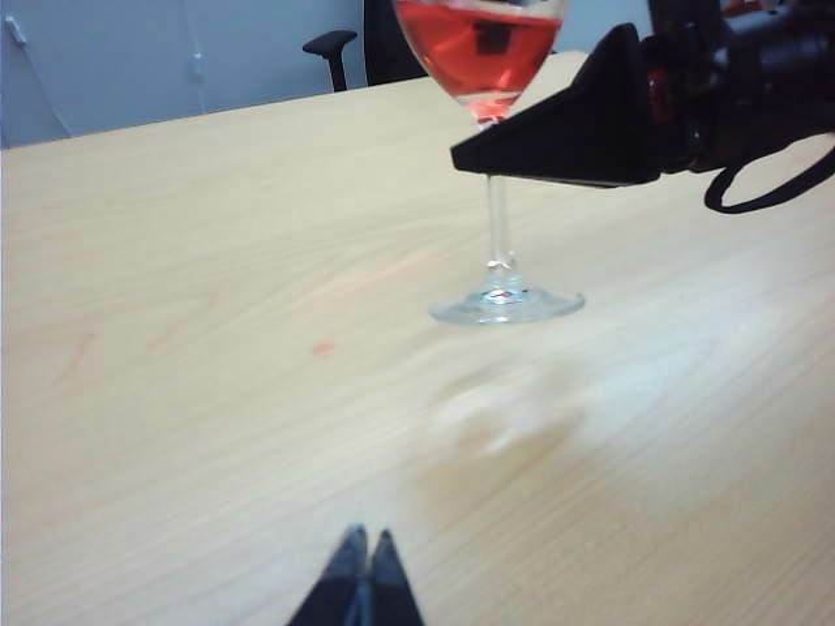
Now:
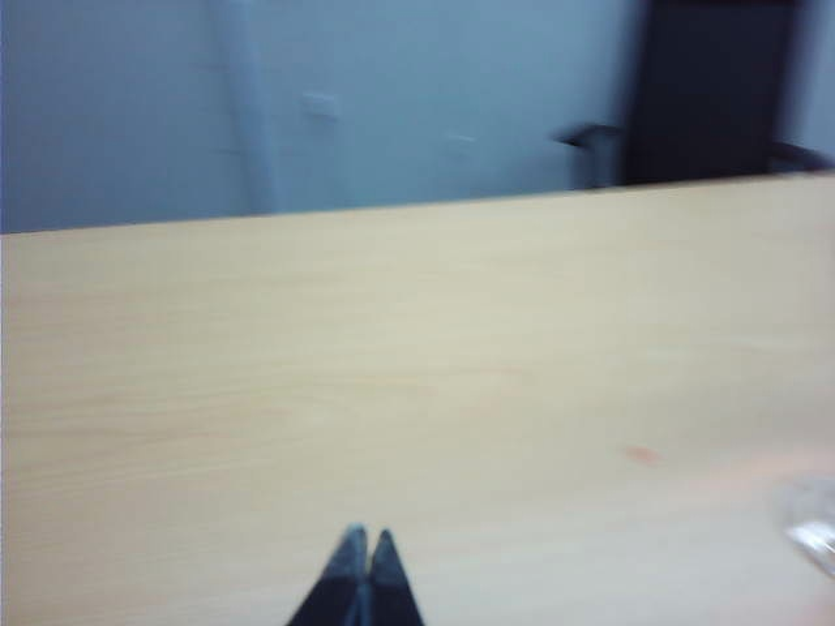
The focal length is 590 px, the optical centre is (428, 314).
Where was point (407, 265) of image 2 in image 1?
[84, 198]
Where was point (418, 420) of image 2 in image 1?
[79, 369]
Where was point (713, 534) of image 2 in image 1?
[384, 407]
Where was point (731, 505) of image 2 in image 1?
[404, 376]
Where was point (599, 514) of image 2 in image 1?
[276, 417]
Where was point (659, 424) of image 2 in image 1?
[347, 316]
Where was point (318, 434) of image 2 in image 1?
out of view
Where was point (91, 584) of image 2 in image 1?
out of view
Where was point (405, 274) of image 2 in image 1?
[79, 208]
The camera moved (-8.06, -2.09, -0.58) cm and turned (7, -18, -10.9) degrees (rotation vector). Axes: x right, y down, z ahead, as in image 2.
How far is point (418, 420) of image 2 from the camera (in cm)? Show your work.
In image 1: (79, 369)
Lens distortion: small
Without the rotation = (79, 369) rotated by (-7, 18, 10.9) degrees = (283, 388)
Disparity in x = 283 - 418 = -135 px
Pixels from centre = 283 - 428 = -145 px
Depth = (focal length * move right - pixels from centre * move ahead) / disparity = (590 * (-8.06) - (-145) * (-0.58)) / (-135) = (-4755.4 - 84.1) / (-135) = -4839.5 / (-135) = 35.8 cm
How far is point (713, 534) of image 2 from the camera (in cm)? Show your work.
In image 1: (384, 407)
Lens distortion: small
Without the rotation = (384, 407) rotated by (-7, 18, 10.9) degrees = (547, 493)
Disparity in x = 547 - 713 = -166 px
Pixels from centre = 547 - 428 = 119 px
Depth = (focal length * move right - pixels from centre * move ahead) / disparity = (590 * (-8.06) - 119 * (-0.58)) / (-166) = (-4755.4 - (-69.02)) / (-166) = -4686.38 / (-166) = 28.2 cm
